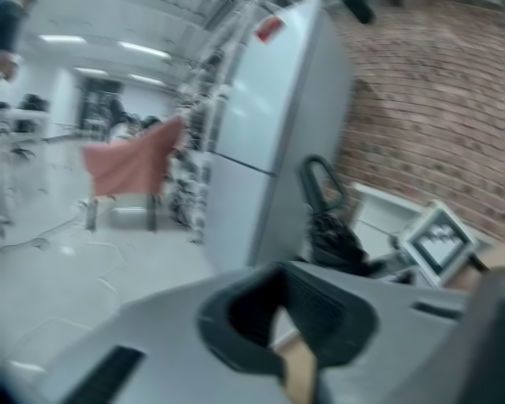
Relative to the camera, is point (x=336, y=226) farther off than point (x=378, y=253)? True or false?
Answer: False.
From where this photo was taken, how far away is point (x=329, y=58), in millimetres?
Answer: 439
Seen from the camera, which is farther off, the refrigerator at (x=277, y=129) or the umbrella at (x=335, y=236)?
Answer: refrigerator
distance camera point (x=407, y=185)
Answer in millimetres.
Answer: 527
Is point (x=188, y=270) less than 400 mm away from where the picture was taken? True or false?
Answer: False.
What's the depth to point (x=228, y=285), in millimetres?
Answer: 78
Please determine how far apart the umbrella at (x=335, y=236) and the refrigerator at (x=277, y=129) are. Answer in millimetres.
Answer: 427
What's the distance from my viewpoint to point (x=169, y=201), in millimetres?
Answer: 1651
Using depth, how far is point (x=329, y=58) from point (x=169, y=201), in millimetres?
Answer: 1895
